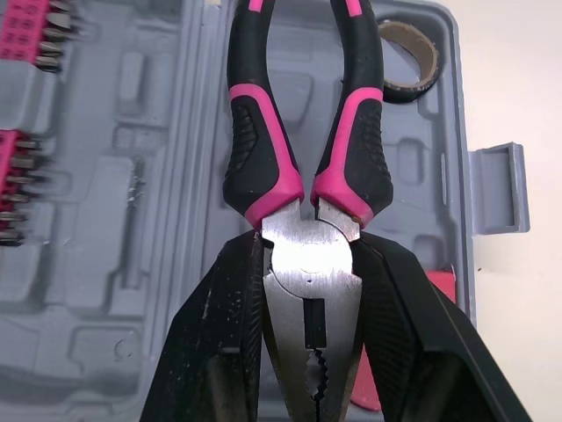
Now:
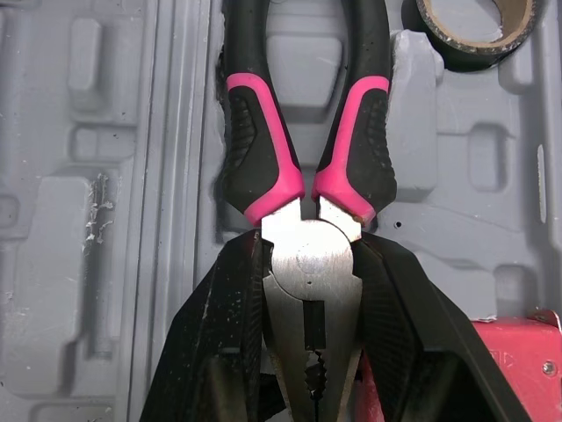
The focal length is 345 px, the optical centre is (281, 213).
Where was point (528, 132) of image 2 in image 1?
[436, 145]
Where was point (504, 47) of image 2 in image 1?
[419, 88]
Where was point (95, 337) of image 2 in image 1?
[128, 273]
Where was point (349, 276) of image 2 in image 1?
moved
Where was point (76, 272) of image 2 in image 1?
[120, 224]
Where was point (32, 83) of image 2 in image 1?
[89, 93]
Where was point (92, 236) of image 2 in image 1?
[132, 198]
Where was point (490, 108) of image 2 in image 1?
[412, 128]
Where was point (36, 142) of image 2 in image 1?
[89, 135]
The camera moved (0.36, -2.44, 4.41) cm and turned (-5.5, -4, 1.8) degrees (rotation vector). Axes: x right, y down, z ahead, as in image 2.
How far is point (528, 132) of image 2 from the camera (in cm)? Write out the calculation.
In image 1: (436, 145)
Lens distortion: small
With the camera's turn undone = (436, 145) rotated by (5.5, 4, -1.8) degrees = (467, 101)
Disparity in x = 467 - 528 = -61 px
Pixels from centre = 467 - 281 = 186 px
Depth = (focal length * move right - pixels from centre * move ahead) / disparity = (345 * 0.36 - 186 * 4.41) / (-61) = (124.2 - 820.26) / (-61) = -696.06 / (-61) = 11.4 cm
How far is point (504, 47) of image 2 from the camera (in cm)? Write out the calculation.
In image 1: (419, 88)
Lens distortion: small
With the camera's turn undone = (419, 88) rotated by (5.5, 4, -1.8) degrees = (450, 39)
Disparity in x = 450 - 504 = -54 px
Pixels from centre = 450 - 281 = 169 px
Depth = (focal length * move right - pixels from centre * move ahead) / disparity = (345 * 0.36 - 169 * 4.41) / (-54) = (124.2 - 745.29) / (-54) = -621.09 / (-54) = 11.5 cm
